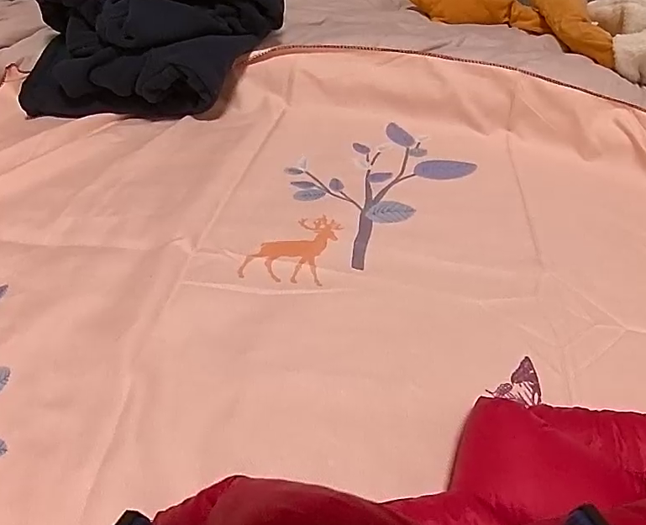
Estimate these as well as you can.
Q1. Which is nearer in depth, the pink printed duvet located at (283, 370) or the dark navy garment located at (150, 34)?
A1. the pink printed duvet

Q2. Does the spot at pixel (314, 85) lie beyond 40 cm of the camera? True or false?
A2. true

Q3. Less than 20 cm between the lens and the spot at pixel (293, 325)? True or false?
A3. false

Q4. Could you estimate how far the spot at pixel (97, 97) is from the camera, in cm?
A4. 52.3 cm

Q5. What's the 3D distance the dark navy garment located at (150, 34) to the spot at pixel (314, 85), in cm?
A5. 18.5 cm

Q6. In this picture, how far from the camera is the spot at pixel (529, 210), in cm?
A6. 42.1 cm

